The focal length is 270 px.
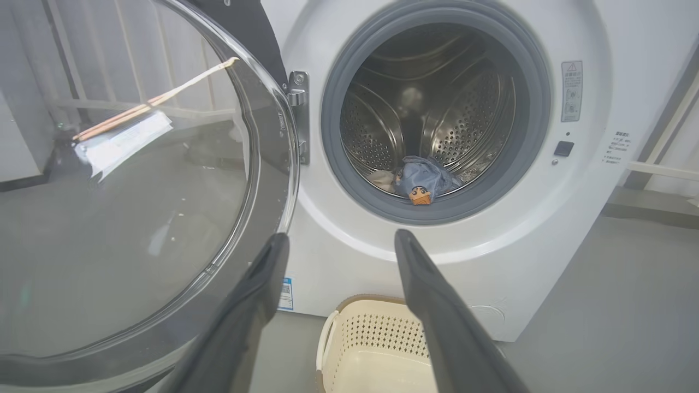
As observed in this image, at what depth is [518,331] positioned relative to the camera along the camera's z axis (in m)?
0.548

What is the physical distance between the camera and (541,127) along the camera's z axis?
362mm

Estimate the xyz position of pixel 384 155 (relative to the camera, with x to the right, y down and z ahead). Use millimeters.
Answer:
(96, -92, 715)

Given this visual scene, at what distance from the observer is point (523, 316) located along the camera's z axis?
525 millimetres

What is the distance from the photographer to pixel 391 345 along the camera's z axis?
1.809 feet

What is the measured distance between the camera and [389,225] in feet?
1.579

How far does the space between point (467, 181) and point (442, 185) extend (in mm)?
45

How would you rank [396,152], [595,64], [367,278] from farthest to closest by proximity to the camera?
1. [396,152]
2. [367,278]
3. [595,64]

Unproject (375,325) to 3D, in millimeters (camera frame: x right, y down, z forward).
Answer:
(56, 274, 538)

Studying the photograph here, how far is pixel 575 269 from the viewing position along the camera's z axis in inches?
31.05

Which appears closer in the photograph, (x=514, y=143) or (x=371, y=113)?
(x=514, y=143)

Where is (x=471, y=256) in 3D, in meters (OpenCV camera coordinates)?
(0.219, 0.118, 0.471)

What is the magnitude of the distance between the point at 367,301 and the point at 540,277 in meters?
0.319

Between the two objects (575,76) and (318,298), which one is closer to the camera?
(575,76)

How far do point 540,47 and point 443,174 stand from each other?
9.70 inches

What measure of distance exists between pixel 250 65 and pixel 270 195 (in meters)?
0.140

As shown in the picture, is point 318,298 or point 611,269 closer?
point 318,298

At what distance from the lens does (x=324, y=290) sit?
1.836 feet

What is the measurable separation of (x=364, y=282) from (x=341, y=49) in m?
0.415

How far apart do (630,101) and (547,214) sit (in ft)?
0.609

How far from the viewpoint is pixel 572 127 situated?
0.361 metres

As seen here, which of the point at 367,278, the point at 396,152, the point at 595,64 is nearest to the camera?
the point at 595,64

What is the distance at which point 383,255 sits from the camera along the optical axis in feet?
1.632
